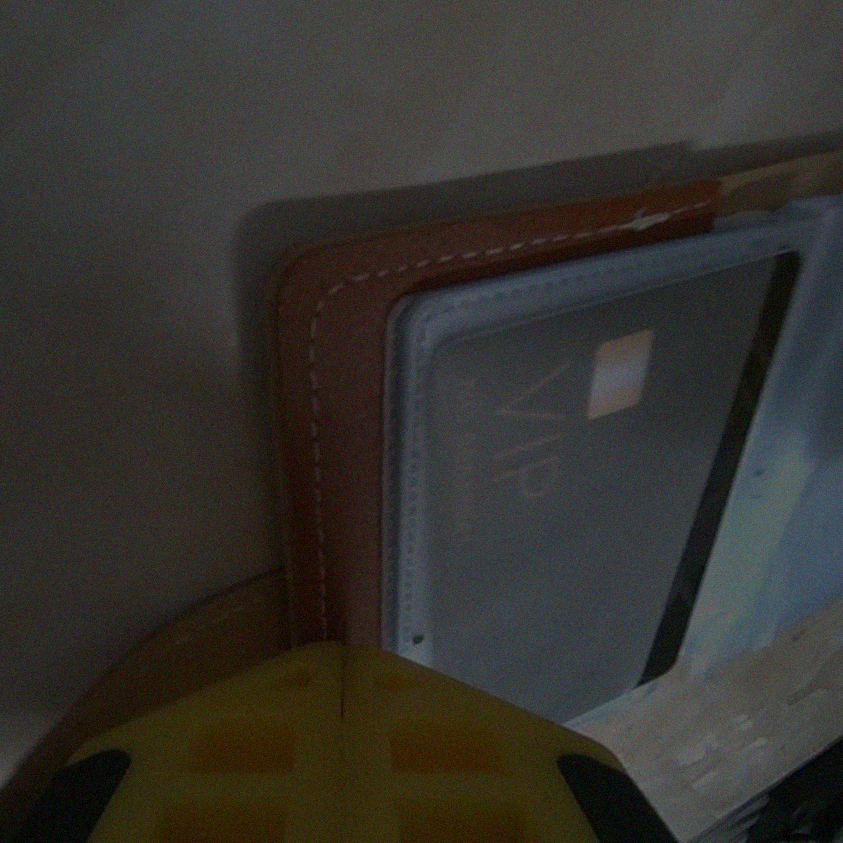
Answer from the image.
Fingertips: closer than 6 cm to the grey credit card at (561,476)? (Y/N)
Y.
